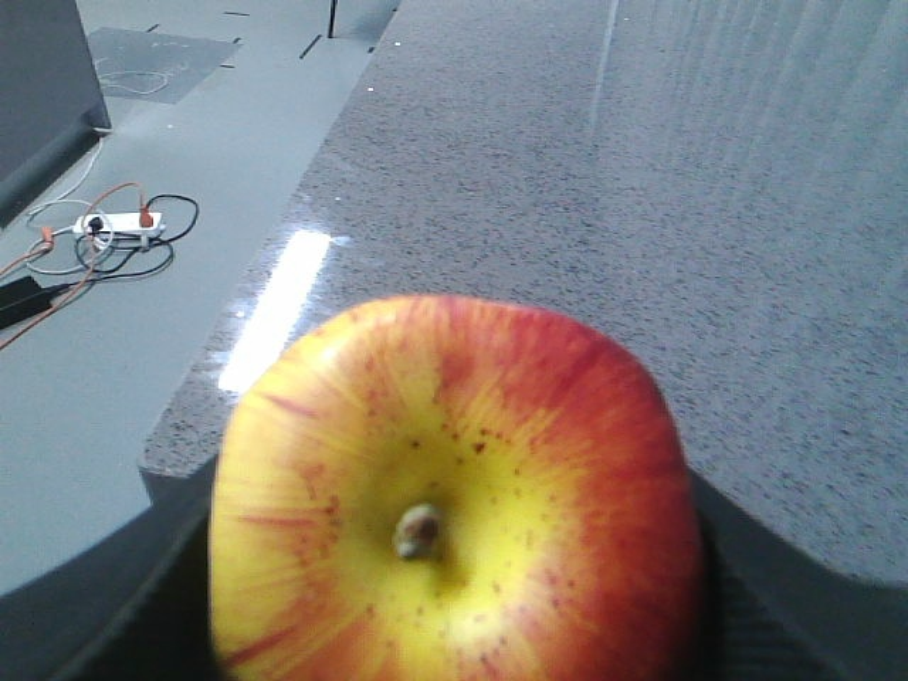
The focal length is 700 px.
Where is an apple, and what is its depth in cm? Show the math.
Pixel: (451, 485)
Endpoints: (214, 488), (688, 488)
Size in the image = 688 - 214 = 474 px
Actual size ≈ 5.8 cm
Distance from the camera = focal length * actual size / size in the image = 700 * 5.8 / 474 = 8.6 cm
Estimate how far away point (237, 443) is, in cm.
8.7
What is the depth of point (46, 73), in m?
2.045
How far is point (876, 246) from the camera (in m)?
0.493
